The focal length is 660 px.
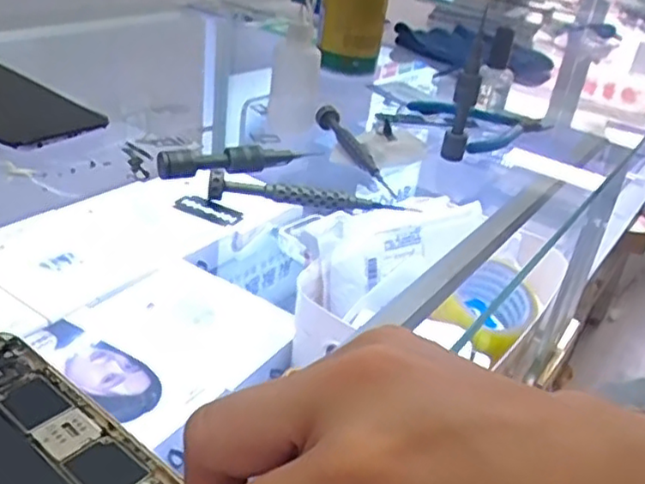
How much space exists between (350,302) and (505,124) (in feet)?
0.742

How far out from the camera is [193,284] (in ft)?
2.331

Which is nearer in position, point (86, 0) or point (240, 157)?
point (240, 157)

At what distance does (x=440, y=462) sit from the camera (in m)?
0.143

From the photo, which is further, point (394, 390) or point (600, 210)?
point (600, 210)

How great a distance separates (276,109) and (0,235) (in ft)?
1.351

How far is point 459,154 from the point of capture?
1.630 ft

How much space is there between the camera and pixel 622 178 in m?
1.319

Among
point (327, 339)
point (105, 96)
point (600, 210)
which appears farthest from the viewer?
point (600, 210)

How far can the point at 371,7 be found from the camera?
0.630m

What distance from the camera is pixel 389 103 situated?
0.600 metres

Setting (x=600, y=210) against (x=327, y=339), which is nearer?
(x=327, y=339)

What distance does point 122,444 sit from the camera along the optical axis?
0.729ft

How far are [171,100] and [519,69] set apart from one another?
1.911 ft

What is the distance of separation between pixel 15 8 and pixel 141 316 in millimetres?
723

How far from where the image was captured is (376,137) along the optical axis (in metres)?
0.504

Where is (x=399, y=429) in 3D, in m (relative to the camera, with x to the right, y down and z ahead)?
(0.017, 0.041, 0.146)

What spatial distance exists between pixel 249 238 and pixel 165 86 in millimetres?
403

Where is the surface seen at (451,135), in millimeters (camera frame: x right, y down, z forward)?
(95, -79, 486)

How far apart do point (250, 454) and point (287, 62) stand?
37.5cm

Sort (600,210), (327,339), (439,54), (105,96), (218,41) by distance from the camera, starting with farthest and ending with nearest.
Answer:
1. (600,210)
2. (105,96)
3. (218,41)
4. (439,54)
5. (327,339)

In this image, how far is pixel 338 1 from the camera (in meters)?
0.615

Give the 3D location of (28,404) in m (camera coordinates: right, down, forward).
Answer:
(-0.104, 0.058, 0.233)
